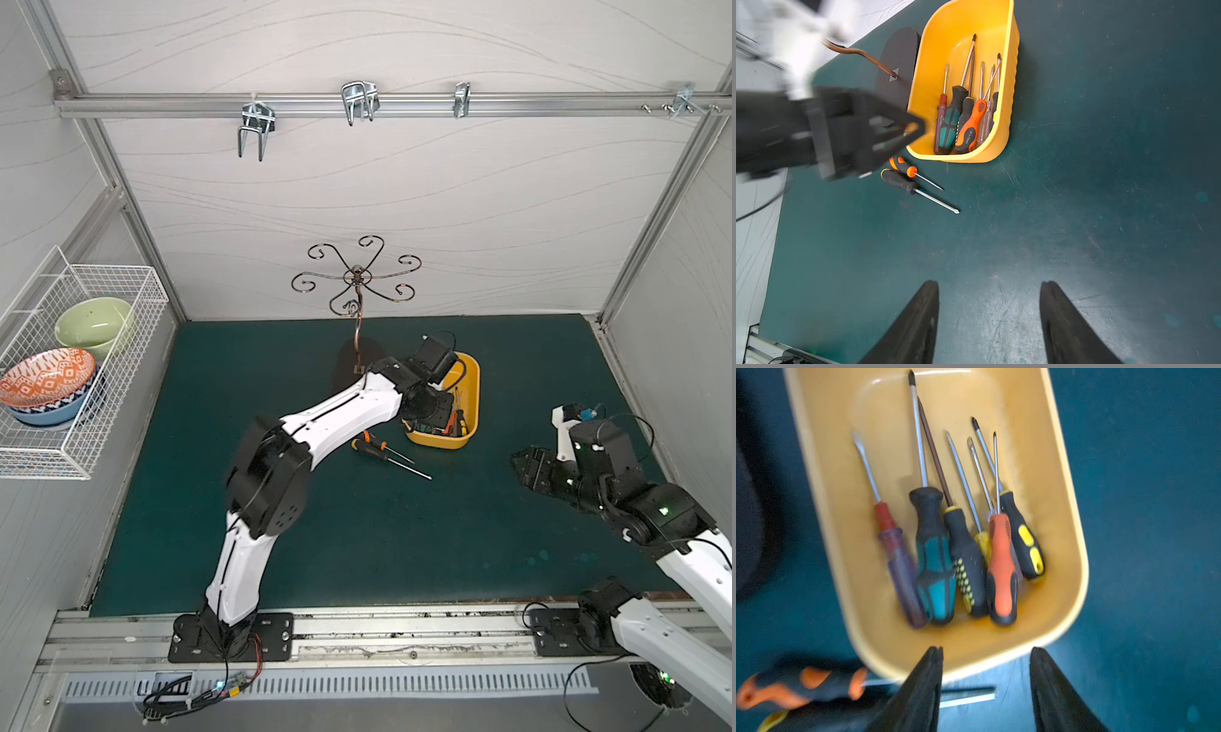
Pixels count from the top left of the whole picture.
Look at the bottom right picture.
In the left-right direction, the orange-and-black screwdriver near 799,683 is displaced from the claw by 0.145 m left.
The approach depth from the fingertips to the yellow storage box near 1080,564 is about 0.066 m.
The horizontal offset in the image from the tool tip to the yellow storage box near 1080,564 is 0.068 m right.
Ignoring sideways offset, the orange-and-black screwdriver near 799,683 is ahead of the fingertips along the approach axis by 0.032 m.
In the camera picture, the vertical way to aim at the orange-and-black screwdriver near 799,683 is down.
